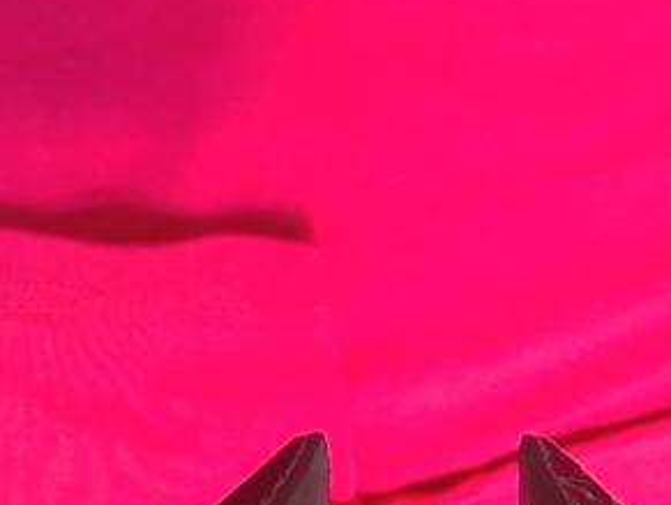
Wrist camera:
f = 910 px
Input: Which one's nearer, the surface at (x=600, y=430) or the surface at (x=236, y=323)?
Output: The surface at (x=236, y=323)
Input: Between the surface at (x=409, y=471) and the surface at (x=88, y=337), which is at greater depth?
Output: The surface at (x=409, y=471)
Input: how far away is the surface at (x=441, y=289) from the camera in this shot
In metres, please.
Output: Roughly 0.223 m
